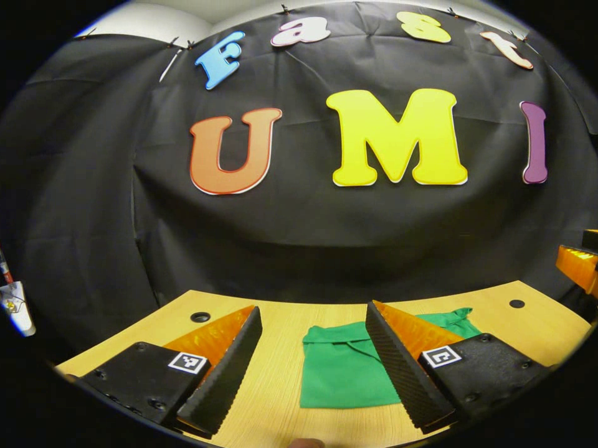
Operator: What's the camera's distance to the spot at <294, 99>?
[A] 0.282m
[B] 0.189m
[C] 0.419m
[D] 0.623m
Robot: [C] 0.419m
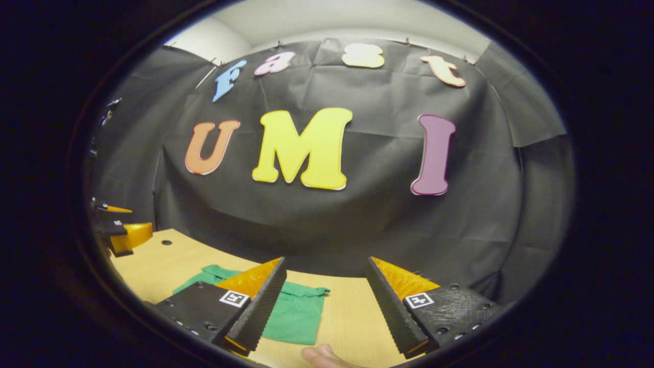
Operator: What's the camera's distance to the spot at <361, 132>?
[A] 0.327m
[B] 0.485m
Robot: [B] 0.485m
